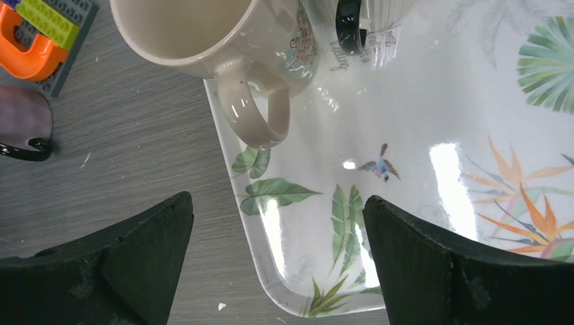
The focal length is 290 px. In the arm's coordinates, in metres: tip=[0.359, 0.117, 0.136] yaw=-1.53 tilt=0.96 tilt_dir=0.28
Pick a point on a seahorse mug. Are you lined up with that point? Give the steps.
Seahorse mug: at (239, 42)
Going straight down, the gripper lands at: (322, 192)
Offset right in the picture: about -0.013 m
Offset up in the picture: about 0.077 m
Picture right, in the arm's axes = (cos(yaw), sin(yaw)) = (cos(-1.53), sin(-1.53)) = (0.041, -0.999)
Picture up, in the arm's axes = (-sin(yaw), cos(yaw)) = (0.999, 0.041)
Move = offset right * picture right + offset up * picture up = -0.013 * (0.041, -0.999) + 0.077 * (0.999, 0.041) = (0.076, 0.016) m
New position = tip + move = (0.359, 0.117) + (0.076, 0.016) = (0.435, 0.133) m
Distance to move = sqrt(0.076^2 + 0.016^2) = 0.078 m
Lined up (within 0.02 m)? 0.078 >= 0.02, so no
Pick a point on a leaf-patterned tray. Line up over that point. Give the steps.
Leaf-patterned tray: at (433, 118)
Going straight down, the gripper lands at: (322, 192)
Offset right in the picture: about 0.090 m
Offset up in the picture: about 0.059 m
Picture right, in the arm's axes = (cos(yaw), sin(yaw)) = (cos(-1.53), sin(-1.53)) = (0.041, -0.999)
Picture up, in the arm's axes = (-sin(yaw), cos(yaw)) = (0.999, 0.041)
Move = offset right * picture right + offset up * picture up = 0.090 * (0.041, -0.999) + 0.059 * (0.999, 0.041) = (0.063, -0.087) m
New position = tip + move = (0.359, 0.117) + (0.063, -0.087) = (0.422, 0.030) m
Distance to move = sqrt(0.063^2 + (-0.087)^2) = 0.107 m
Lined up to begin with (within 0.02 m)? 0.107 >= 0.02, so no
